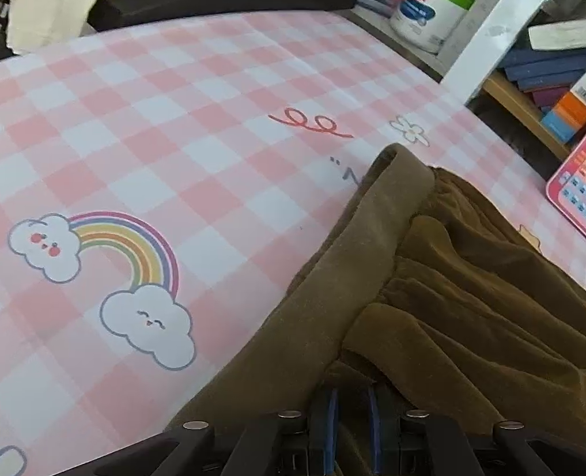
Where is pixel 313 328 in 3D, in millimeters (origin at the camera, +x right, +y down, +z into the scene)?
(8, 35, 163)

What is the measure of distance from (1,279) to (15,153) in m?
0.08

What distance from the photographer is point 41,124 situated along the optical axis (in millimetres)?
214

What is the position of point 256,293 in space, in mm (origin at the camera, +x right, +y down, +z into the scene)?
(-17, 25, 197)

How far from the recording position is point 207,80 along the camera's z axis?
29.4 centimetres

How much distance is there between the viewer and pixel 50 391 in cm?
13.5

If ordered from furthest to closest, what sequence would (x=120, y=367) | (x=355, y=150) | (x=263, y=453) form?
(x=355, y=150) → (x=120, y=367) → (x=263, y=453)

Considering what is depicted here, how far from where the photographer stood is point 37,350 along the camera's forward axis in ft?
0.47

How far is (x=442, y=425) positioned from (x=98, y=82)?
0.911 ft

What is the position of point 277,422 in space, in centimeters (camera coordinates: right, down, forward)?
(-0.4, 4.2, 9.3)

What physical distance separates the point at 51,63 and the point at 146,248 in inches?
6.93

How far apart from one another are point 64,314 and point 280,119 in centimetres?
19.6

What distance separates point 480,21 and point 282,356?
1.658 ft

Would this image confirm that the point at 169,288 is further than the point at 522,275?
No

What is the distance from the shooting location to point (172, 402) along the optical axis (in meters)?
0.15

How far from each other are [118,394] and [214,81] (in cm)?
22.8

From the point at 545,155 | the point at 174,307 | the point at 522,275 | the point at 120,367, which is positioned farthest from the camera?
the point at 545,155

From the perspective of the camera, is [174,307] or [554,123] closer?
[174,307]

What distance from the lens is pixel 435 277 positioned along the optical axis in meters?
0.21

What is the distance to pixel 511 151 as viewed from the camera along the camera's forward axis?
17.09 inches

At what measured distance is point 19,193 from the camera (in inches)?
7.17

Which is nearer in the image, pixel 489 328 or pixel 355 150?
pixel 489 328

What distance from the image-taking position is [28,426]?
4.85 inches
